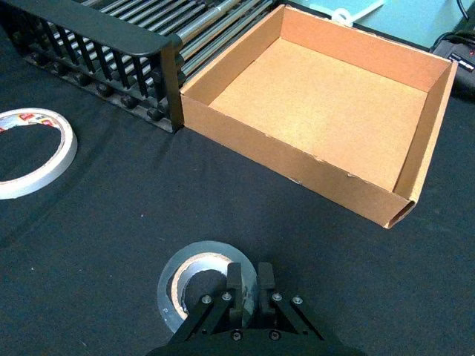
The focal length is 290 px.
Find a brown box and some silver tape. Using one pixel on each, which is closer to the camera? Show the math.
Brown box: pixel (289, 159), depth ≈ 22.7 cm
Silver tape: pixel (182, 262), depth ≈ 18.1 cm
Comparison: 18.1 < 22.7
Answer: silver tape
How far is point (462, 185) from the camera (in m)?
0.251
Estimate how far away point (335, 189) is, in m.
0.222
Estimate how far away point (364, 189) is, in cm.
20.6
